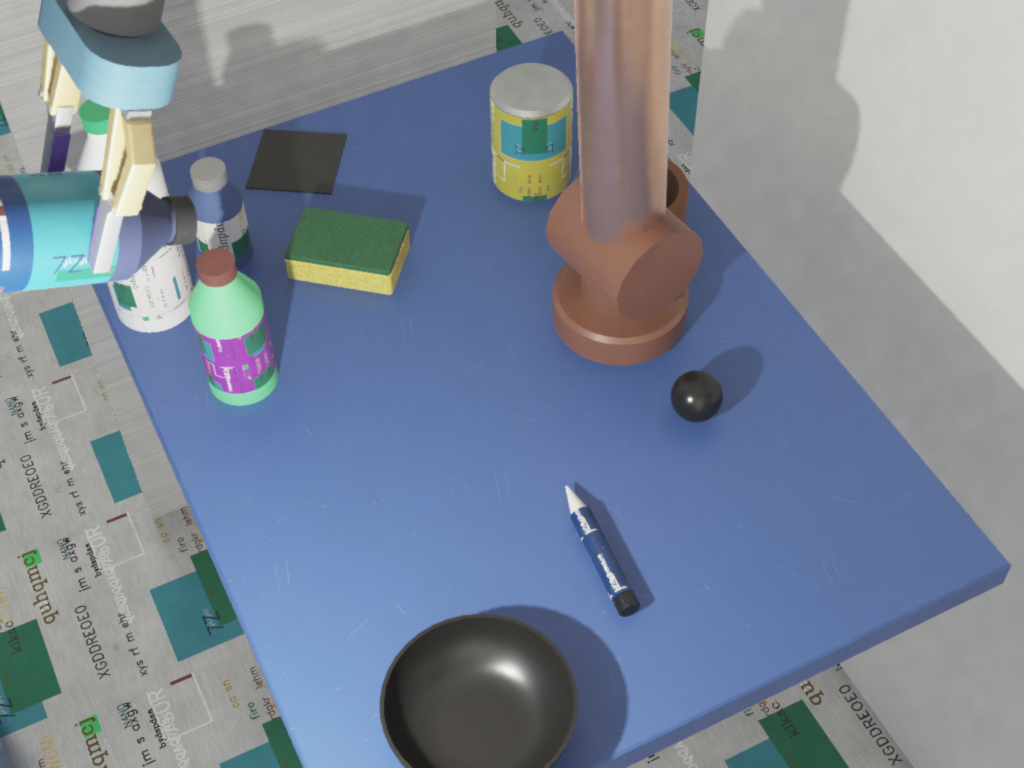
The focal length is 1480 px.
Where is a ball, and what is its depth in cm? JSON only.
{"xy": [696, 396], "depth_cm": 118.2}
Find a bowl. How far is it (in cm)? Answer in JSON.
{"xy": [479, 696], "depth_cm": 105.6}
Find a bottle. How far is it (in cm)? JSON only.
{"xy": [64, 229], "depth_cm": 82.4}
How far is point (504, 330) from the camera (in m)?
1.279
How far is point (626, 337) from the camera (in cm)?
122.6
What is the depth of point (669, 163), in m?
1.339
